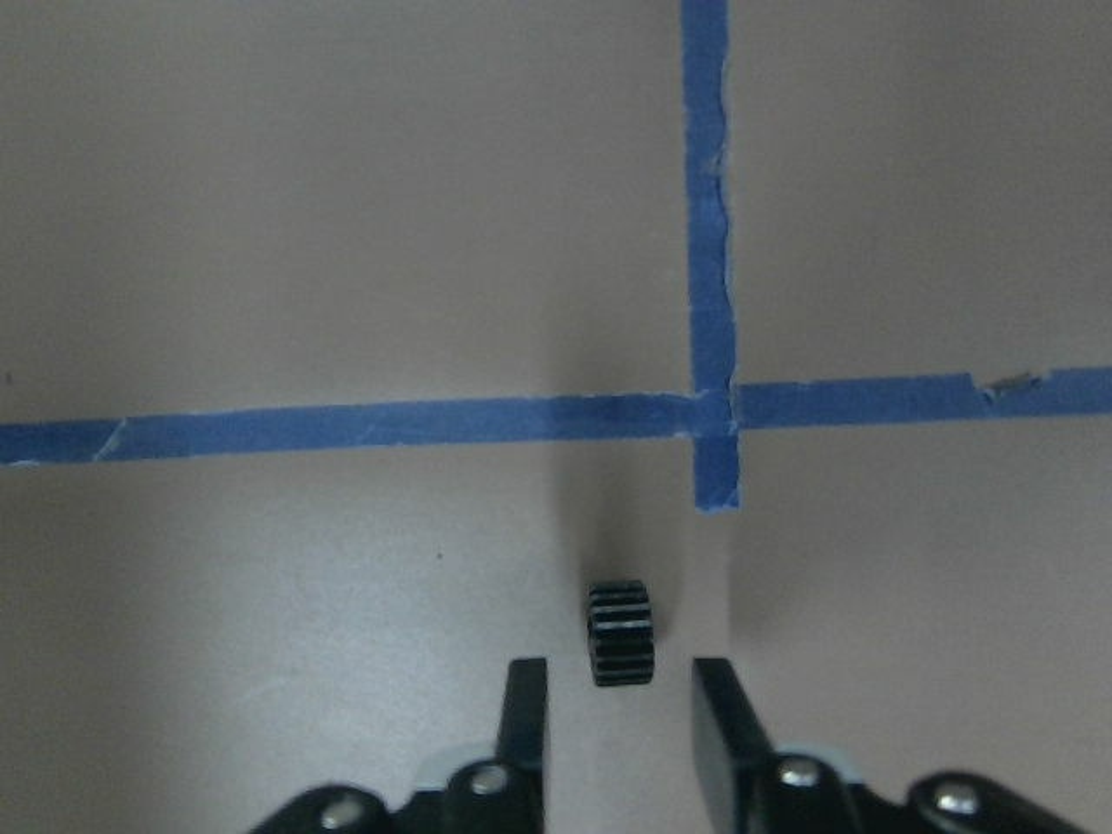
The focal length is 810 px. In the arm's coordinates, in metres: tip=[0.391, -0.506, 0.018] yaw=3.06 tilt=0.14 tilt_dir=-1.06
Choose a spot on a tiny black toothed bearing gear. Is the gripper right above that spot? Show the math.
Tiny black toothed bearing gear: pixel (622, 629)
Going straight down, the gripper lands at: (619, 691)
Error right in the picture ~ 0.001 m
Error up in the picture ~ 0.013 m
Picture right, in the arm's axes = (cos(yaw), sin(yaw)) = (cos(3.06), sin(3.06)) = (-0.997, 0.082)
Picture up, in the arm's axes = (-sin(yaw), cos(yaw)) = (-0.082, -0.997)
Move = error right * picture right + error up * picture up = 0.001 * (-0.997, 0.082) + 0.013 * (-0.082, -0.997) = (-0.002, -0.013) m
Target = tip + move = (0.391, -0.506) + (-0.002, -0.013) = (0.389, -0.519) m
Distance to move = sqrt((-0.002)**2 + (-0.013)**2) = 0.013 m
Lined up (within 0.02 m)? 0.013 < 0.02, so yes
